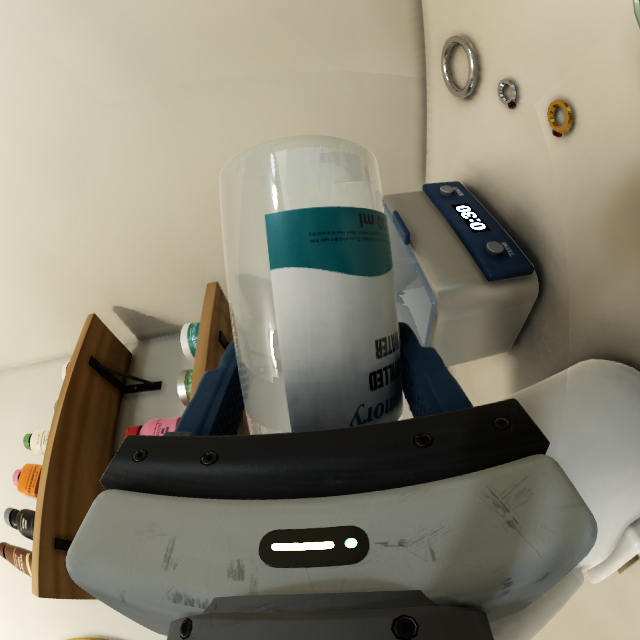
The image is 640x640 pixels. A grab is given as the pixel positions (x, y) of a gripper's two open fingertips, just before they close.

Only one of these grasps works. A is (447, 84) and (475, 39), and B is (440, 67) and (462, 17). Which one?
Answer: A

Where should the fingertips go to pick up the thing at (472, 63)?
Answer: [[459, 28], [463, 104]]

